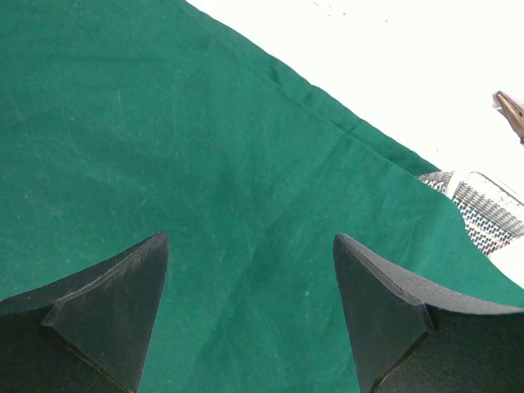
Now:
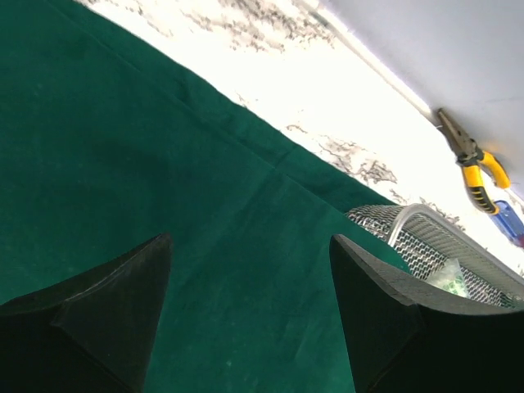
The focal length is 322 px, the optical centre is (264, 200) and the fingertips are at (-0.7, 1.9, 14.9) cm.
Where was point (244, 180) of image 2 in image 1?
[320, 144]
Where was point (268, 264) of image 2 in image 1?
[340, 211]
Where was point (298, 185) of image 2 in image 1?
[364, 146]
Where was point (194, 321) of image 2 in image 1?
[279, 256]
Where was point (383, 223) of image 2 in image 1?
[441, 182]
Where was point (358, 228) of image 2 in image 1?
[417, 181]
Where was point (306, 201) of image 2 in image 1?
[372, 159]
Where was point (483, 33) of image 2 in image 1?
out of view
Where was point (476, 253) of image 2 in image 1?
out of view
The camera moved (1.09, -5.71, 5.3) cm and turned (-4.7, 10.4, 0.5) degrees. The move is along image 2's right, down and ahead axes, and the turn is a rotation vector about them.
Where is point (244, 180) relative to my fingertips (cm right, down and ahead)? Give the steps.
Match in image 1: (320, 144)
Lens distortion: small
Without the rotation = (320, 144) rotated by (4.7, -10.4, -0.5) degrees = (261, 117)
Shift in y = 117 - 180 = -63 px
Pixels from centre = 117 - 200 = -83 px
Depth = (focal length × move down - pixels from centre × move ahead) / shift = (322 × (-5.71) - (-83) × 5.3) / (-63) = (-1838.62 - (-439.9)) / (-63) = -1398.72 / (-63) = 22.2 cm
Right of the camera = (x - centre x) × depth / focal length = (244 - 264) × 22.2 / 322 = -1.4 cm
Down from the camera = (y - centre y) × depth / focal length = (180 - 200) × 22.2 / 322 = -1.4 cm
Offset = (right, down, depth) - fingertips = (-1.4, -1.4, 22.2) - (-0.7, 1.9, 14.9) = (-0.7, -3.3, 7.3) cm
If I closed now, would that point be between the fingertips? no
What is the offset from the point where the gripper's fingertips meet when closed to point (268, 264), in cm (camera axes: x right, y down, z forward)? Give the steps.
Match in image 1: (340, 211)
Lens distortion: small
Without the rotation = (340, 211) rotated by (4.7, -10.4, -0.5) degrees = (280, 184)
Shift in y = 184 - 264 = -80 px
Pixels from centre = 184 - 200 = -16 px
Depth = (focal length × move down - pixels from centre × move ahead) / shift = (322 × (-5.71) - (-16) × 5.3) / (-80) = (-1838.62 - (-84.8)) / (-80) = -1753.82 / (-80) = 21.9 cm
Right of the camera = (x - centre x) × depth / focal length = (268 - 264) × 21.9 / 322 = 0.3 cm
Down from the camera = (y - centre y) × depth / focal length = (264 - 200) × 21.9 / 322 = 4.4 cm
Offset = (right, down, depth) - fingertips = (0.3, 4.4, 21.9) - (-0.7, 1.9, 14.9) = (1.0, 2.5, 7.0) cm
If I closed now, would that point be between the fingertips? no
